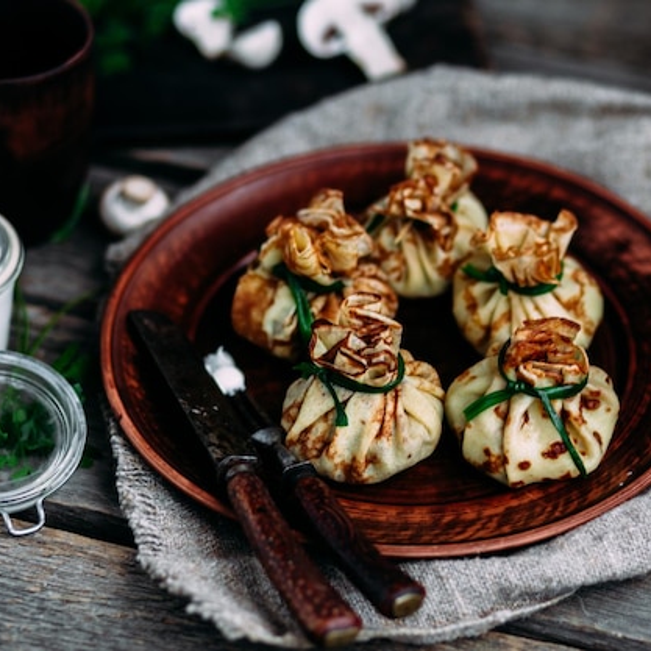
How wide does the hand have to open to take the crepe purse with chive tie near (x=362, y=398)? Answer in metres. 0.068 m.
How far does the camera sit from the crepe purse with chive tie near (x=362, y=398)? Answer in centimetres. 72.5 cm.
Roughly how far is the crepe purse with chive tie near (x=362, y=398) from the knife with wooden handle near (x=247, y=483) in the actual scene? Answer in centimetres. 7.1 cm.
